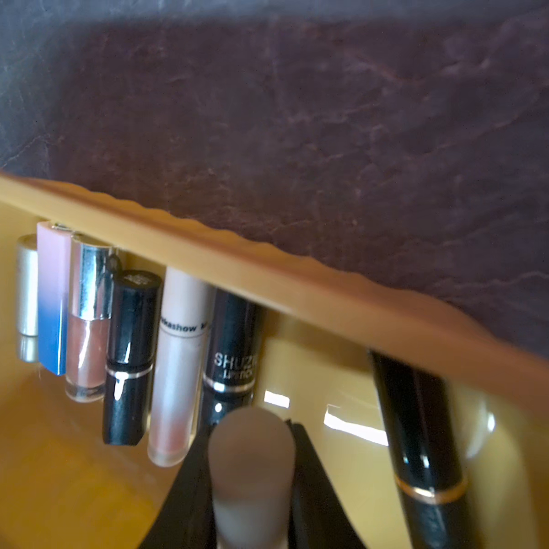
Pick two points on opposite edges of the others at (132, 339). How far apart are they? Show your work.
Real span ≈ 7.7 cm
Edge pixels: (122, 445), (139, 270)
Span in pixels = √((139 − 122)² + (445 − 270)²) = 176 px
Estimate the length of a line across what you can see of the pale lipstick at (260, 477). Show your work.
Real span ≈ 1.9 cm
Edge pixels: (210, 477), (293, 477)
Span in pixels = 293 − 210 = 83 px
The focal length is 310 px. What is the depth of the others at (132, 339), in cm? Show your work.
Distance from the camera = focal length × real span ÷ span in pixels = 310 × 7.7 ÷ 176 = 13.6 cm
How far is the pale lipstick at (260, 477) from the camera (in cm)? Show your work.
Distance from the camera = focal length × real span ÷ span in pixels = 310 × 1.9 ÷ 83 = 7.1 cm
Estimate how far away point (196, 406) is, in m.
0.13
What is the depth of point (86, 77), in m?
0.14
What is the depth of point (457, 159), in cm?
9.0
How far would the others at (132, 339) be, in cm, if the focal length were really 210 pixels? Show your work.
Distance from the camera = focal length × real span ÷ span in pixels = 210 × 7.7 ÷ 176 = 9.2 cm
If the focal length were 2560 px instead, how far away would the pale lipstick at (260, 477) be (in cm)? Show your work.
Distance from the camera = focal length × real span ÷ span in pixels = 2560 × 1.9 ÷ 83 = 58.6 cm
